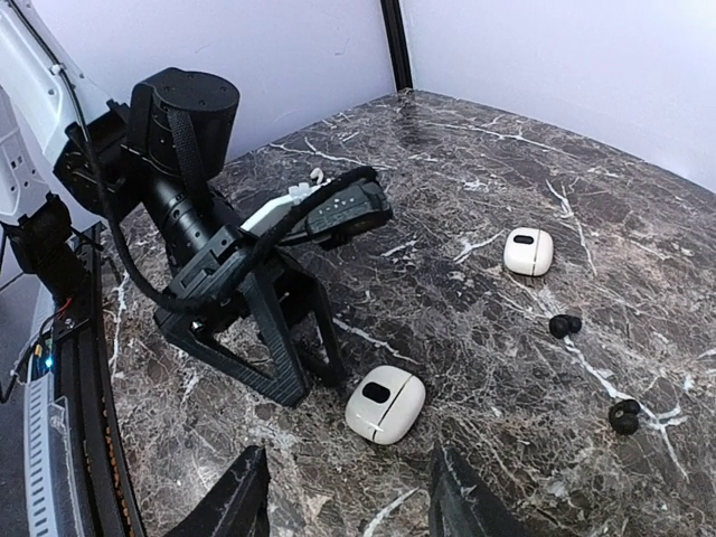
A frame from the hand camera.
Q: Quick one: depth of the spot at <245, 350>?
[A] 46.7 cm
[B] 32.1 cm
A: B
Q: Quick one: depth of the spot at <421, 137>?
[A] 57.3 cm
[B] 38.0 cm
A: A
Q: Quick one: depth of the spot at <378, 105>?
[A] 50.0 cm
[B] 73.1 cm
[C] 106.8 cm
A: B
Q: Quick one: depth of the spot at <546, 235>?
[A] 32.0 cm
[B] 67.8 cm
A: A
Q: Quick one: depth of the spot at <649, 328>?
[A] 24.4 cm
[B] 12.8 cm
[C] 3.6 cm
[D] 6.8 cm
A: A
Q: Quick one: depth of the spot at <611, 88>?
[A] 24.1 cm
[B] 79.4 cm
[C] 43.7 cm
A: C
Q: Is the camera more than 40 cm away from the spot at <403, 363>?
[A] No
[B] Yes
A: A
